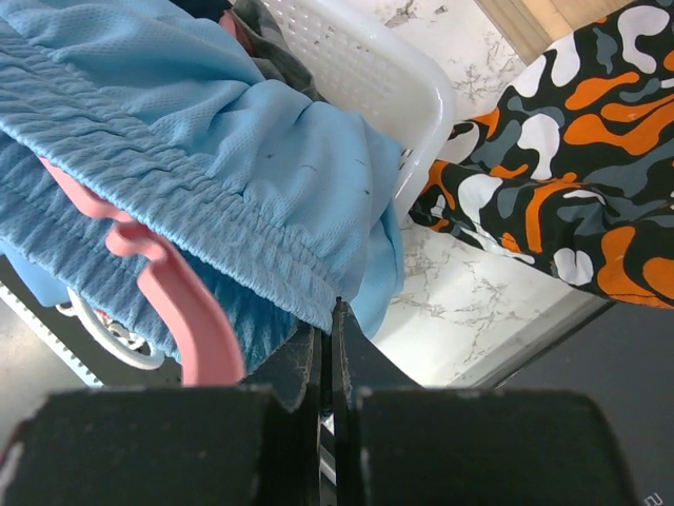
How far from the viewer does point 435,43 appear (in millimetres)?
359

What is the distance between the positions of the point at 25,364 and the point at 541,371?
0.497 metres

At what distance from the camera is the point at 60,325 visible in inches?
15.94

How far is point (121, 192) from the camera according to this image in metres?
0.116

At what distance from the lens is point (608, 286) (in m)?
0.180

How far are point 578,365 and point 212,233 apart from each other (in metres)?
0.348

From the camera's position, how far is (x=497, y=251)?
0.271m

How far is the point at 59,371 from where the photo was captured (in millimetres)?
414

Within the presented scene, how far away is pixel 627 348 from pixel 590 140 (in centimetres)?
18.4

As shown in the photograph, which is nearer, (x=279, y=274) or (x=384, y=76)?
(x=279, y=274)

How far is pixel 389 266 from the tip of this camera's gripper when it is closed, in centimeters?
10.7

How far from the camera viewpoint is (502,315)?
0.391m

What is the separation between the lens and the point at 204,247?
0.119 metres

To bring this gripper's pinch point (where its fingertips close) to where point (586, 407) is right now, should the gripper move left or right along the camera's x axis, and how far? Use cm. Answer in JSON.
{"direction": "right", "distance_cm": 2.2}

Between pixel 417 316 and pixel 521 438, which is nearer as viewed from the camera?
pixel 521 438

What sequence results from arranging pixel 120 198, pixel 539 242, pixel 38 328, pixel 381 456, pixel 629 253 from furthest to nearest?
1. pixel 38 328
2. pixel 539 242
3. pixel 629 253
4. pixel 120 198
5. pixel 381 456

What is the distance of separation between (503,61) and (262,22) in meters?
0.211

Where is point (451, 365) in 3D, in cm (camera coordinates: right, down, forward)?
(11.3, 10.8, 40.0)

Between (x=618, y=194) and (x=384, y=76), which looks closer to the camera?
(x=618, y=194)

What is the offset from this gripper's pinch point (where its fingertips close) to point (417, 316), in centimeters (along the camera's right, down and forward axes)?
(8.1, 4.0, 24.5)

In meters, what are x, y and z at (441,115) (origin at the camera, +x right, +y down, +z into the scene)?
(0.069, -0.090, 0.266)

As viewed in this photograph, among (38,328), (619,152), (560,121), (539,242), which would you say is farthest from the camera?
(38,328)

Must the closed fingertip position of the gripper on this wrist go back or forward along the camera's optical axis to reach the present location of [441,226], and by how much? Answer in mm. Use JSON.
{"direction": "forward", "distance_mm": 167}

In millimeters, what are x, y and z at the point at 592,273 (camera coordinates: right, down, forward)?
(119, 9, 188)

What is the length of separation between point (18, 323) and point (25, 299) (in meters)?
0.027

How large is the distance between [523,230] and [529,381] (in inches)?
7.09

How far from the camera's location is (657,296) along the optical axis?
16.0cm
